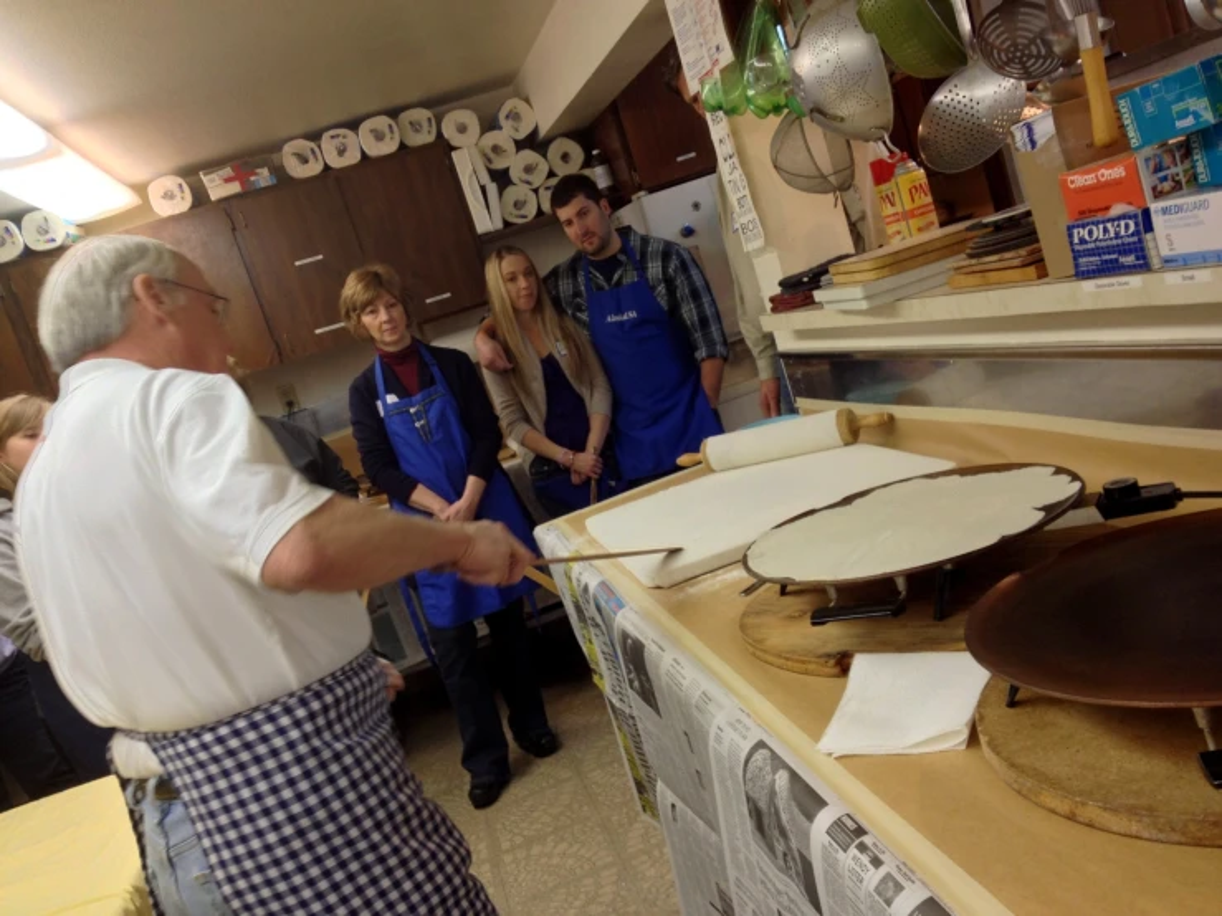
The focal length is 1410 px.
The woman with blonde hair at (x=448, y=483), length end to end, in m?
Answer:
1.42
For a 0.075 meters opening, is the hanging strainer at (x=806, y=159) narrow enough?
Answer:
no
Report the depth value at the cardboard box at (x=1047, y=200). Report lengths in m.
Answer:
2.02
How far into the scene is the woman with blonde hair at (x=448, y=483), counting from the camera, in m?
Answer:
3.75
